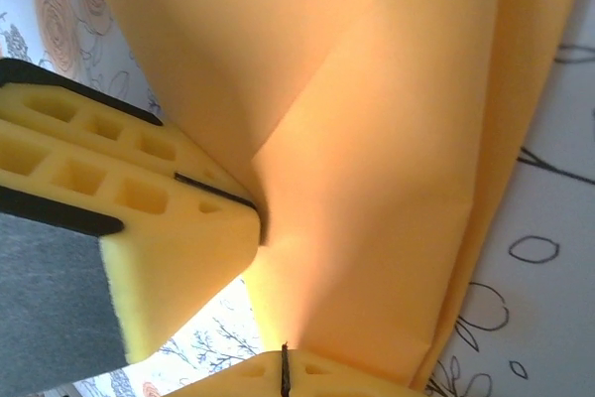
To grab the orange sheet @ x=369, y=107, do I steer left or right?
Right

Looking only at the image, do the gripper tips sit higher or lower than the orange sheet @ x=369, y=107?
Lower

